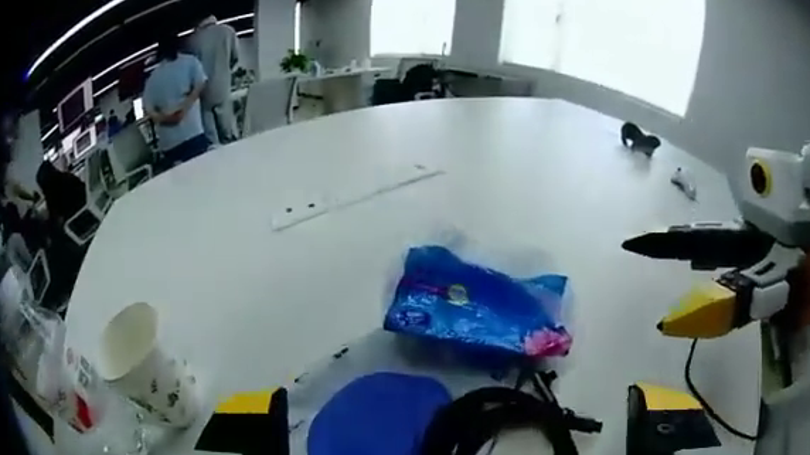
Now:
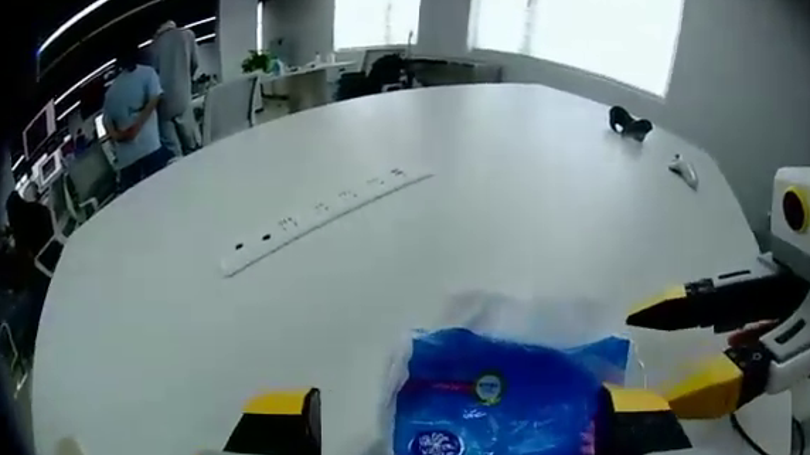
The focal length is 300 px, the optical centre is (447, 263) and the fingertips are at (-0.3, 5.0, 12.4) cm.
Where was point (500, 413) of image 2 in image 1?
[464, 310]
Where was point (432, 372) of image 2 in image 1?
[419, 273]
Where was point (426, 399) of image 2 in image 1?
[414, 292]
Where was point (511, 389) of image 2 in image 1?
[474, 297]
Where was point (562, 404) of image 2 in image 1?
[511, 314]
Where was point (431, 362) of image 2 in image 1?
[419, 265]
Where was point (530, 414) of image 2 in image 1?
[486, 315]
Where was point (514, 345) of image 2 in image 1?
[479, 267]
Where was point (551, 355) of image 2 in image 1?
[505, 279]
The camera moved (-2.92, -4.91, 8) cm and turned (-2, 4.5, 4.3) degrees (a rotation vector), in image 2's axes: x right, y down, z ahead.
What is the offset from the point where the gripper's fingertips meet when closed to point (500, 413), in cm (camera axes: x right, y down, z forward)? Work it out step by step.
Match in image 1: (464, 310)
Lens distortion: too large to triangulate
Depth by eye ~ 13.1 cm
Right of the camera ~ 2.6 cm
Down from the camera ~ 7.2 cm
Offset = (right, down, depth) - fingertips = (2.6, 7.2, 13.1) - (-0.3, 5.0, 12.4) = (2.9, 2.2, 0.7) cm
Would closing now pinch that exact spot? no
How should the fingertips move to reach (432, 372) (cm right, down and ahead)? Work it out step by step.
Match in image 1: (419, 273)
Lens distortion: small
Corrected for the turn = (419, 273) rotated by (2, -4.5, -4.3) degrees = (396, 266)
Parallax in y = 266 - 372 = -106 px
Pixels from centre = 266 - 263 = 3 px
Depth = (focal length * move down - pixels from centre * move ahead) / parallax = (300 * (-4.91) - 3 * 8) / (-106) = (-1473 - 24) / (-106) = -1497 / (-106) = 14.1 cm
Right of the camera ~ -0.7 cm
Down from the camera ~ 5.3 cm
Offset = (right, down, depth) - fingertips = (-0.7, 5.3, 14.1) - (-0.3, 5.0, 12.4) = (-0.4, 0.3, 1.7) cm
Would closing now pinch that exact spot? no
